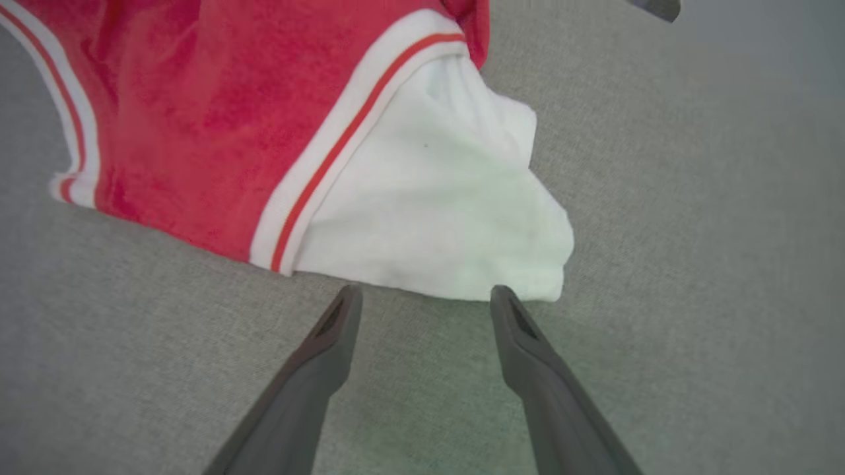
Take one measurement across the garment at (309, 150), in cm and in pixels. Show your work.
Physical size ≈ 21.0 cm
Edges: (68, 150), (532, 150)
Size in pixels = 532 - 68 = 464 px
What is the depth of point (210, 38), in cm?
12.1
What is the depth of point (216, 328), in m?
0.131
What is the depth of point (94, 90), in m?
0.139
